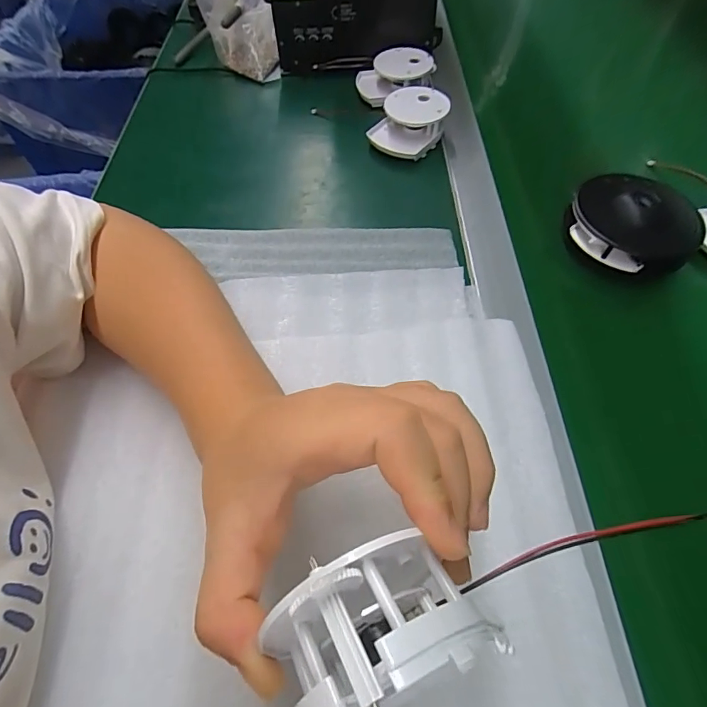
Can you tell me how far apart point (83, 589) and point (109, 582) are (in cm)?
1.2

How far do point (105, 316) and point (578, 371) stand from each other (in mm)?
655

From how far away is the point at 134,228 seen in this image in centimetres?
29.8

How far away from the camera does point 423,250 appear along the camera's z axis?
1.260ft

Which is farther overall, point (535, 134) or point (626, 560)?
point (535, 134)

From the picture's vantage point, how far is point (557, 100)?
122.9 cm

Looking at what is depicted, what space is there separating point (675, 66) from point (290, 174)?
3.427 feet

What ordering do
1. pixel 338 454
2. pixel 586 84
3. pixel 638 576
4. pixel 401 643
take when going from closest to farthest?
pixel 401 643
pixel 338 454
pixel 638 576
pixel 586 84

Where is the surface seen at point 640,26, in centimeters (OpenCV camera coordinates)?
(61.3, -70.2, 96.9)

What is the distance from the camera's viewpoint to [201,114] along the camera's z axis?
526 millimetres

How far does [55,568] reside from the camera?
23.6 centimetres

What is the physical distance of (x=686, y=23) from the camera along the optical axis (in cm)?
89.9

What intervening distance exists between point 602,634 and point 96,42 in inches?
57.52

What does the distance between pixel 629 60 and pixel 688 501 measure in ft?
3.179

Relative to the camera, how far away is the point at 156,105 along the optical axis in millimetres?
527

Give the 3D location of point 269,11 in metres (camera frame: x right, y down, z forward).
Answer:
(-0.104, -0.420, 0.538)

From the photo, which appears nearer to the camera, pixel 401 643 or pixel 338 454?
pixel 401 643

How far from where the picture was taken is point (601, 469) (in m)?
0.706

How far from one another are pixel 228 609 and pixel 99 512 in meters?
0.157

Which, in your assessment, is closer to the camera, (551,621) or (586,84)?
(551,621)

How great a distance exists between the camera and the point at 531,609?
0.762 ft

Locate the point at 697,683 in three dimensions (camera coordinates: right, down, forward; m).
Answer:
(0.413, 0.397, 0.568)

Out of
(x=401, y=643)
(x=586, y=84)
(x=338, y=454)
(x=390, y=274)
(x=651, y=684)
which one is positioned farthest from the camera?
(x=586, y=84)
